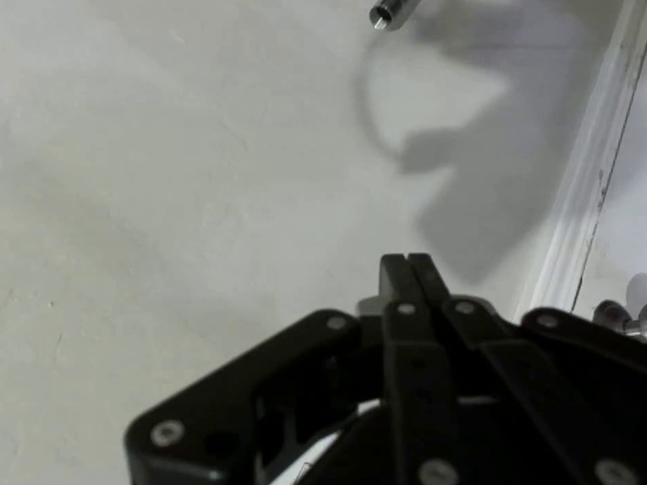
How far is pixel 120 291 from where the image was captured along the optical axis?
30.9cm

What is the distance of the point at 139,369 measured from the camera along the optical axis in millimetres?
303

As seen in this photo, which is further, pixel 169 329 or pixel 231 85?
pixel 231 85

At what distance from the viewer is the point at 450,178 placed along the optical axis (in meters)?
0.47

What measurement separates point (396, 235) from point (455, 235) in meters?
0.07

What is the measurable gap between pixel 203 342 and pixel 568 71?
1.801 feet

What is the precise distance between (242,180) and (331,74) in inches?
5.43

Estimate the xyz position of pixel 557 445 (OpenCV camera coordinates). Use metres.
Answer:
(0.036, 0.031, 0.077)

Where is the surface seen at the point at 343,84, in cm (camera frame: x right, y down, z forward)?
(1.7, -13.9, 44.1)

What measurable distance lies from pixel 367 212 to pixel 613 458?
350 millimetres

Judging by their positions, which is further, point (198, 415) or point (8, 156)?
point (8, 156)

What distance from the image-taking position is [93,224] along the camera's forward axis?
312 millimetres

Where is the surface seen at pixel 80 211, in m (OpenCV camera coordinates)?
(-0.151, -0.019, 0.310)

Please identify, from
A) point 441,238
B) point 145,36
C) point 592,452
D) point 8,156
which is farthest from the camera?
point 441,238

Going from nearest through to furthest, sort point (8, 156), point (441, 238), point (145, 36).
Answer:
point (8, 156)
point (145, 36)
point (441, 238)

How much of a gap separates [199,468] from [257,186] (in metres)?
0.30

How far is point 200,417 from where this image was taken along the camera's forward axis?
3.50 inches

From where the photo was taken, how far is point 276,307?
1.168ft

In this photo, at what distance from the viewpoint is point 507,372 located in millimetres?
96

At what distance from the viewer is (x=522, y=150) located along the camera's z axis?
0.54 m

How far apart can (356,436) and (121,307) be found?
254 millimetres

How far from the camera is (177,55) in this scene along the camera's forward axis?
37.0 cm

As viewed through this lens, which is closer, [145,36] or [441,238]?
[145,36]
